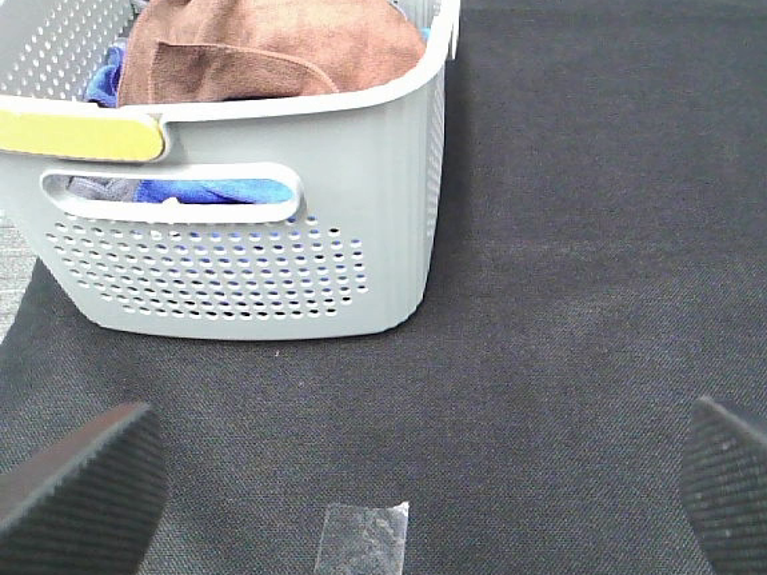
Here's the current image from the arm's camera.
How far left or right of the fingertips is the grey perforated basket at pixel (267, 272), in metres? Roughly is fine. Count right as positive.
-0.08
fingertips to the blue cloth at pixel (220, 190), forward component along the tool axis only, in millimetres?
275
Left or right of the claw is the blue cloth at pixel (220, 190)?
left
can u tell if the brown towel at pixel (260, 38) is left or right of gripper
left
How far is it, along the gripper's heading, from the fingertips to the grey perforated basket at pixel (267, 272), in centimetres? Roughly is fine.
23
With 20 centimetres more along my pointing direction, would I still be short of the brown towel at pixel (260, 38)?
Yes
